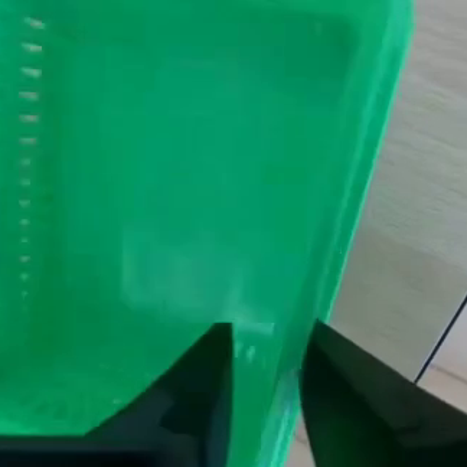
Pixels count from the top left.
Q: how much left or right till im lined up with the green basket @ x=136, y=137
Measure in cm.
A: left: 4.1
Q: Estimate the camera's range to the green basket @ x=136, y=137. Measure in cm.
A: 16.8
Q: In the wrist camera's image, what's the vertical gap between the green basket @ x=136, y=137 and the gripper's pointing direction in cm?
A: up: 3.8
